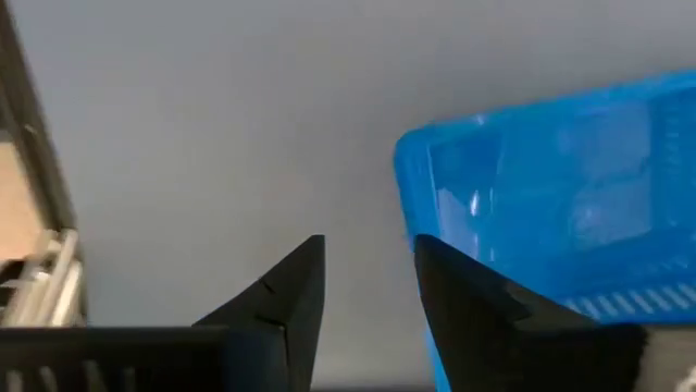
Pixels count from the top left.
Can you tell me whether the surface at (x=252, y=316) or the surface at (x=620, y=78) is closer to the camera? surface at (x=252, y=316)
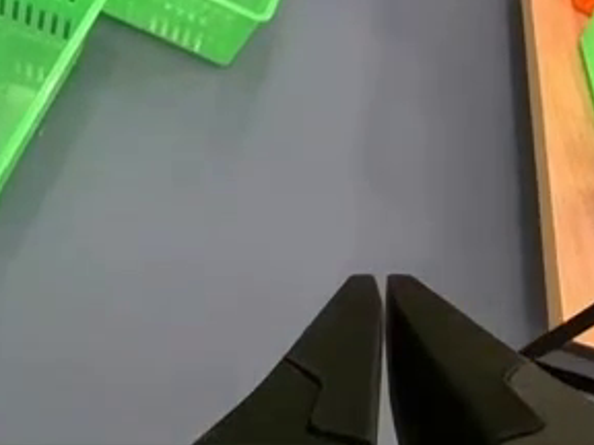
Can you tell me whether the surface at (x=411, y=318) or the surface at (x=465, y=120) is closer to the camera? surface at (x=411, y=318)
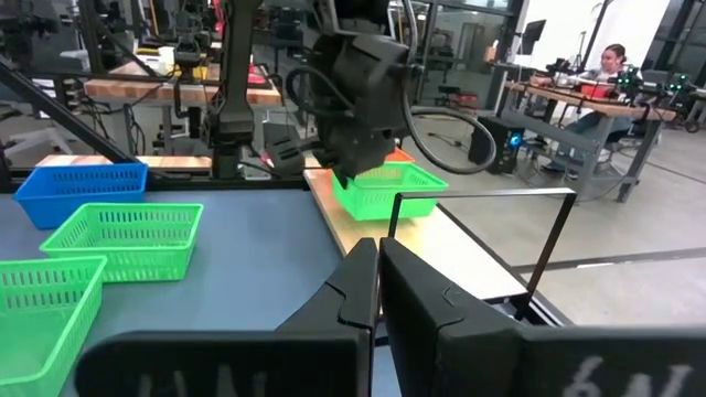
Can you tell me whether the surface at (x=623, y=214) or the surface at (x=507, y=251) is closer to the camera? surface at (x=507, y=251)
